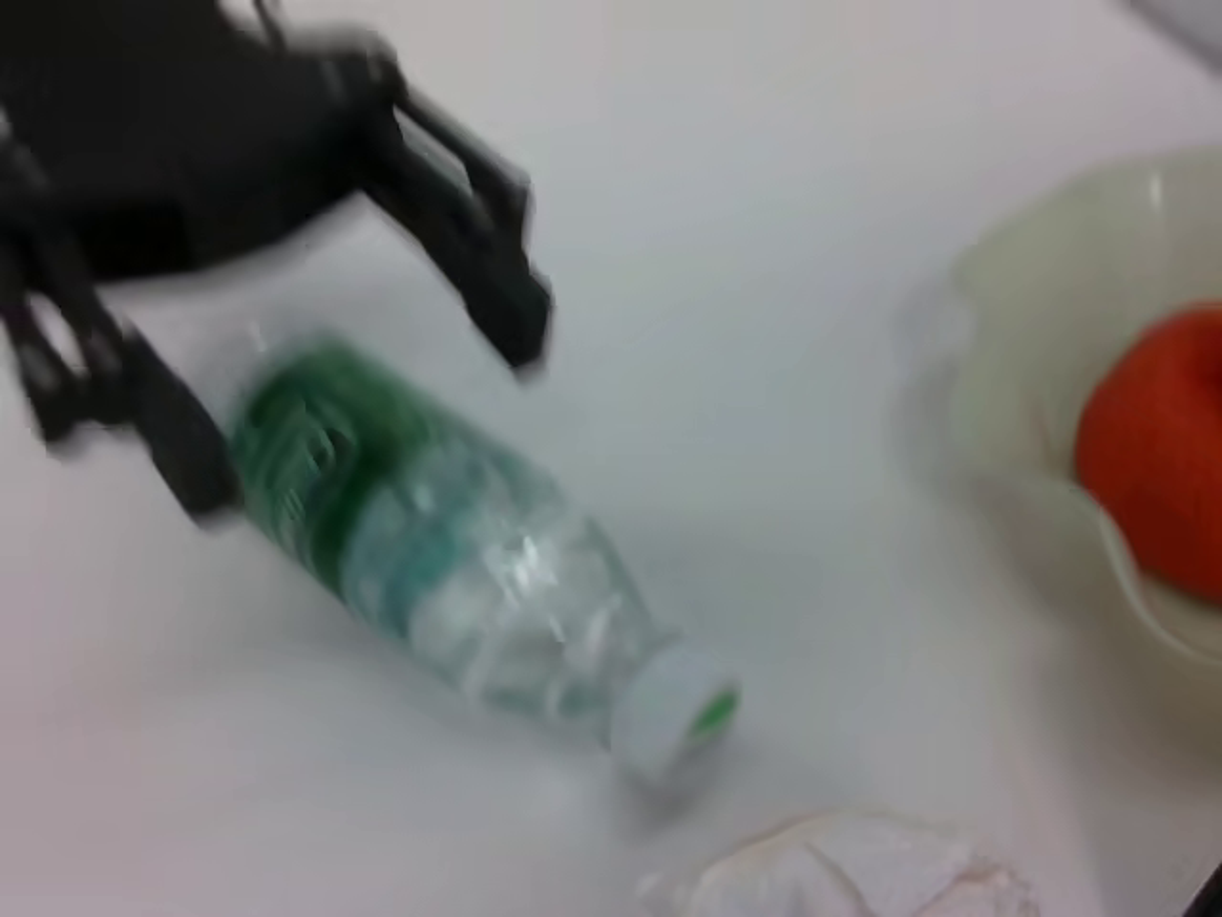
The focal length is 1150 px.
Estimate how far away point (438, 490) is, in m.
0.290
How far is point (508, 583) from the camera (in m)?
0.281
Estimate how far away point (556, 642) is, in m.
0.278
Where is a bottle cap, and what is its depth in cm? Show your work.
Position in the image: (676, 705)
Edges: (620, 763), (719, 663)
Apparent span = √((719 - 620)² + (763 - 663)²) = 141 px
Actual span ≈ 3.3 cm
Depth = focal length × actual span / apparent span = 1150 × 3.3 / 141 = 26.9 cm
